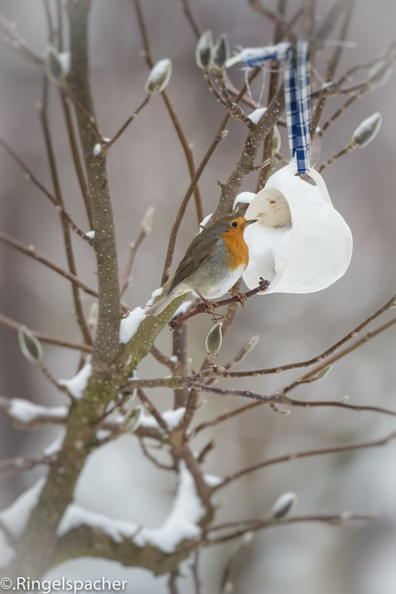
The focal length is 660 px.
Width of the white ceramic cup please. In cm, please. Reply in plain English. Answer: 11.6 cm, roughly.
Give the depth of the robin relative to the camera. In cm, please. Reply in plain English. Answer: 61.9 cm.
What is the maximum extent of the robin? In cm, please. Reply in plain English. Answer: I'd say 12.7 cm.
